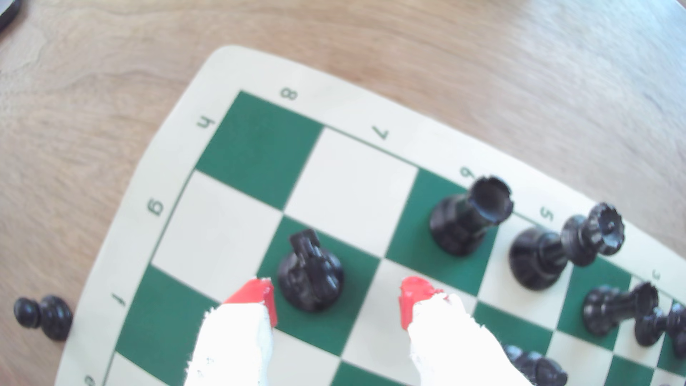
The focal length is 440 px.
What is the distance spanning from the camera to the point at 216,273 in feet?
0.468

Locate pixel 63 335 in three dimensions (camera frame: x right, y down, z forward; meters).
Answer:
(-0.115, 0.052, 0.123)

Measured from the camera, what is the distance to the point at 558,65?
191 millimetres

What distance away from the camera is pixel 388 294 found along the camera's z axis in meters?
0.148

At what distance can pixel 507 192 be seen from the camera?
0.130m

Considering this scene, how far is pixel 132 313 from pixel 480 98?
0.533ft

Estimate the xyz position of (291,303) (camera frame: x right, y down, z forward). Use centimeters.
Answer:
(-2.3, 3.3, 14.0)

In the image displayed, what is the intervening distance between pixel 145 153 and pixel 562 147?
17.4 cm

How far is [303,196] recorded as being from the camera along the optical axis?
0.155 meters

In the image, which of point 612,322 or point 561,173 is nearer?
point 612,322

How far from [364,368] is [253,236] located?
0.059 m

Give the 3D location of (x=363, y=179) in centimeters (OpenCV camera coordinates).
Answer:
(0.1, -0.8, 15.9)

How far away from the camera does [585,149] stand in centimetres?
17.8

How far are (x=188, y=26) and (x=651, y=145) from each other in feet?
0.794

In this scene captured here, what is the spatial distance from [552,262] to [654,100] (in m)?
0.148

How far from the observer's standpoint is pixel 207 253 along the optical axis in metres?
0.144

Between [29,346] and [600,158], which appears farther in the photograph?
[600,158]

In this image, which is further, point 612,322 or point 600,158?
point 600,158

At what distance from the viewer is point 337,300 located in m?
0.144

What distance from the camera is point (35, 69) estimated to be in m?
0.156

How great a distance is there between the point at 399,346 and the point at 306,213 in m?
0.057
